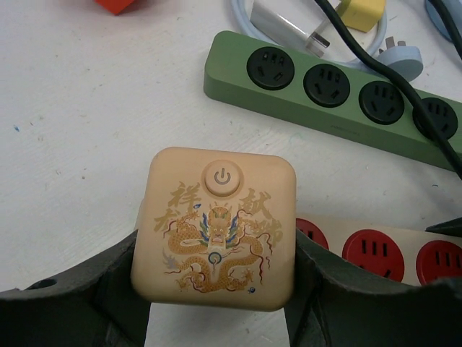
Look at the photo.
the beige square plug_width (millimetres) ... 56
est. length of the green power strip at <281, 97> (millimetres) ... 166
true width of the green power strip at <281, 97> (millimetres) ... 52
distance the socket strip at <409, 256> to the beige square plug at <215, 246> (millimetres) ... 131
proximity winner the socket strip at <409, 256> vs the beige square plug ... beige square plug
